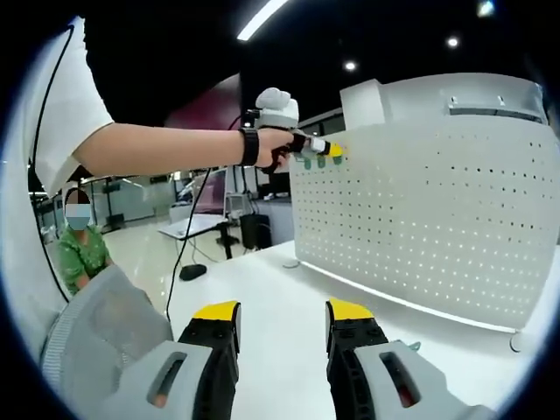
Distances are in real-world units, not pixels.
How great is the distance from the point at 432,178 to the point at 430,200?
0.132ft

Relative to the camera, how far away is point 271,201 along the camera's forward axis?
281.4cm

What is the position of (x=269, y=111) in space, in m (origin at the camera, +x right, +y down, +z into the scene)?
(-0.022, -0.178, 0.278)

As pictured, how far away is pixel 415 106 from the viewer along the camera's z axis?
180.0cm

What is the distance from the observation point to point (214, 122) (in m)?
0.693

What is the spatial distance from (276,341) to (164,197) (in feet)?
19.921

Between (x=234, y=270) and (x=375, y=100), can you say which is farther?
(x=375, y=100)

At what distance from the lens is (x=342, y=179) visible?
0.407m

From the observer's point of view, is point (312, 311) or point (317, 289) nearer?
point (312, 311)

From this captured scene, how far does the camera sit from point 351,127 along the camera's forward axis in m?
2.524

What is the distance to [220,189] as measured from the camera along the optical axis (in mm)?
845

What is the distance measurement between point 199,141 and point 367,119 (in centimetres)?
279.3

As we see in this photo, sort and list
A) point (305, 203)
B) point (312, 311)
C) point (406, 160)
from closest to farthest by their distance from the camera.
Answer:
point (406, 160)
point (312, 311)
point (305, 203)

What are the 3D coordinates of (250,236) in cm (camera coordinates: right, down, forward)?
(-50.5, 31.7, 285.6)

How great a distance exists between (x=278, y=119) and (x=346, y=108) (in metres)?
2.905

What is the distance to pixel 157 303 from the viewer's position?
4.974 ft

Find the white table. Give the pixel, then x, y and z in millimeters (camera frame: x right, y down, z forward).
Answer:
(289, 305), at (14, 200, 380)

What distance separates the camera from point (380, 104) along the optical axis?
202.9cm
